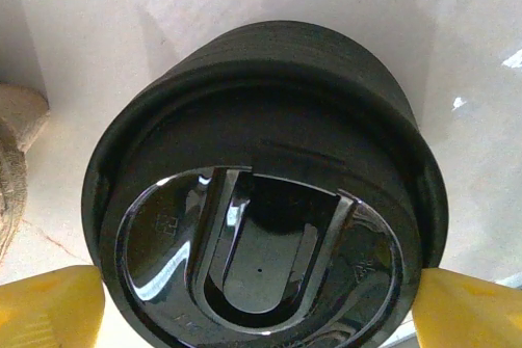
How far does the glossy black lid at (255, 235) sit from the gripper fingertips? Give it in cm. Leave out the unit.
1.9
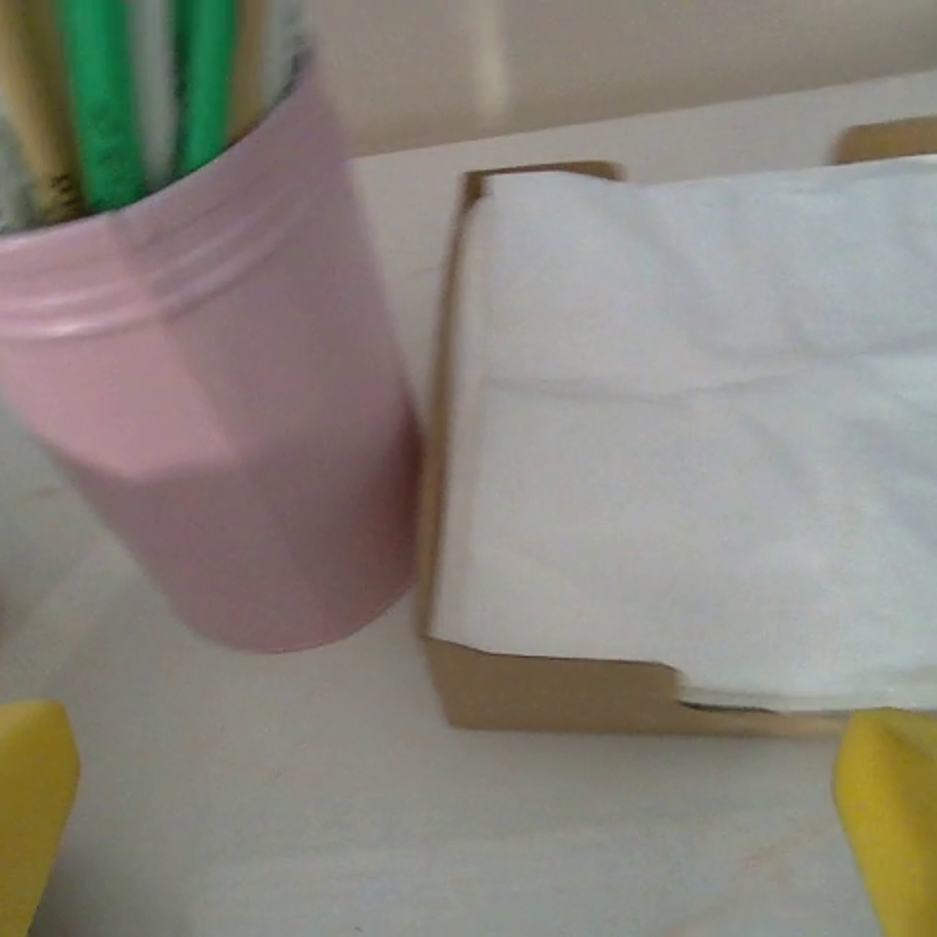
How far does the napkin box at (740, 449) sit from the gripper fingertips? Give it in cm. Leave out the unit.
15.2
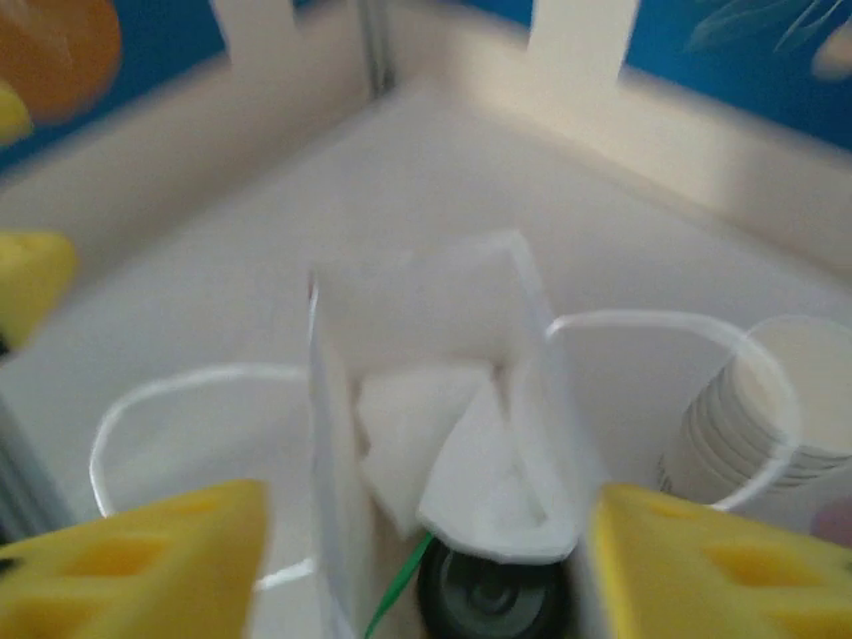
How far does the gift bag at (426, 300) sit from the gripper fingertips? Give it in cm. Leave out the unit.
21.2
